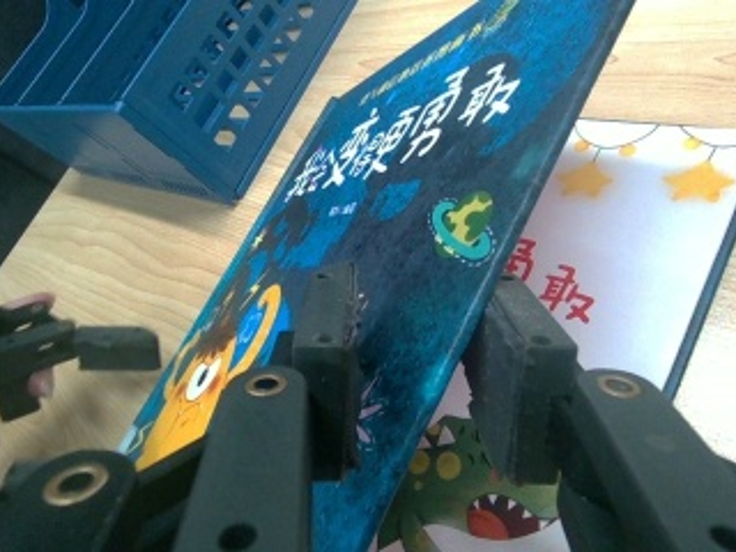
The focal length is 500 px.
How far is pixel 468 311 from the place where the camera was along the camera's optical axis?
0.281 ft

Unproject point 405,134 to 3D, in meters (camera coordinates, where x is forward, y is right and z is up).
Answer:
(0.182, 0.014, 0.051)

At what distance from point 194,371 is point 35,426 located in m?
0.18

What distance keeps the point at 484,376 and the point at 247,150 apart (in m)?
0.27

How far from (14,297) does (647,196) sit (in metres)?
0.47

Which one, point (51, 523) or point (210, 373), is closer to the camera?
point (51, 523)

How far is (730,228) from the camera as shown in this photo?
165 millimetres

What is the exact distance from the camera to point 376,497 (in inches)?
3.07

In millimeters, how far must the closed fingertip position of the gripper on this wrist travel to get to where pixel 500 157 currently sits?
37

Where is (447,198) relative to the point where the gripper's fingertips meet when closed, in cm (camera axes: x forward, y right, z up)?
(0.8, 1.0, 2.5)

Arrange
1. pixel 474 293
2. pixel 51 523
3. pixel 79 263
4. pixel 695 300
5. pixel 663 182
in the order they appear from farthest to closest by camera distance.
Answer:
1. pixel 79 263
2. pixel 663 182
3. pixel 695 300
4. pixel 474 293
5. pixel 51 523

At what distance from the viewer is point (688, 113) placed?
191 mm

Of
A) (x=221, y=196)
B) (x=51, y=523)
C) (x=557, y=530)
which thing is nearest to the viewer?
(x=51, y=523)

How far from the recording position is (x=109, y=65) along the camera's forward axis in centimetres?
31.9

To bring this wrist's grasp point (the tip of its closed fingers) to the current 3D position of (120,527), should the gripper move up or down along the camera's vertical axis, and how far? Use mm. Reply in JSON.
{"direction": "down", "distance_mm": 20}

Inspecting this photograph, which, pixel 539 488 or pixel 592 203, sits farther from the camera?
pixel 592 203

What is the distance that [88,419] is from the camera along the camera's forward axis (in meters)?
0.29

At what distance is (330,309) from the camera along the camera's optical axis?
8.7 cm

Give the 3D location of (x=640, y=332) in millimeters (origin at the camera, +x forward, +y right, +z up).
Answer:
(165, 91, -19)

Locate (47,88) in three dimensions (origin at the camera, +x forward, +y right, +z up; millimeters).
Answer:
(367, -237, 138)

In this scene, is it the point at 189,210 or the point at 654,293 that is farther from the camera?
the point at 189,210

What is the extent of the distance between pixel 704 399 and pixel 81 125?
343 millimetres

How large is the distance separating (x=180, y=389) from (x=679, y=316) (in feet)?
0.65

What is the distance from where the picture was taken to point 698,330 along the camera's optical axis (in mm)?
157

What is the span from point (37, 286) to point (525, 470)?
1.466 ft

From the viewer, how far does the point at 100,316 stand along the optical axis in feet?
1.12

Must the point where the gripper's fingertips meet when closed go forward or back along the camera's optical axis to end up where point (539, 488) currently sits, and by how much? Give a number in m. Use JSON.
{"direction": "forward", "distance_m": 0.039}
